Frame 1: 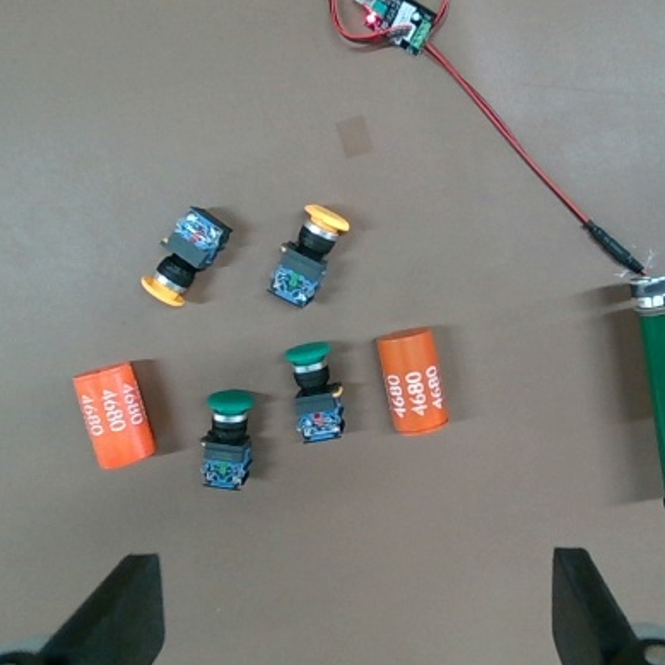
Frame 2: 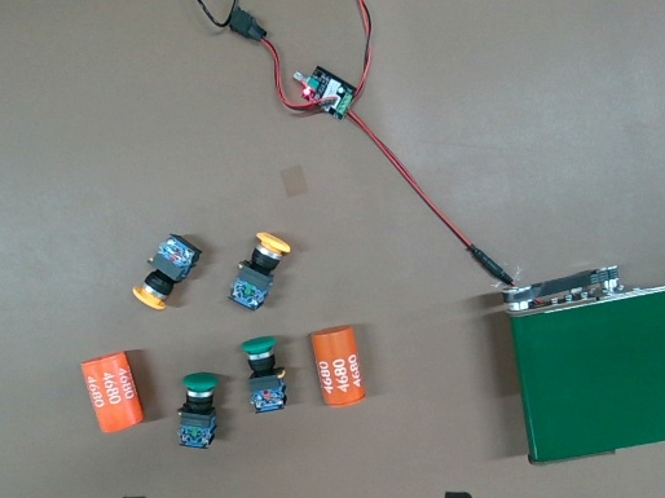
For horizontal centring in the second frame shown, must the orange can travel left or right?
right
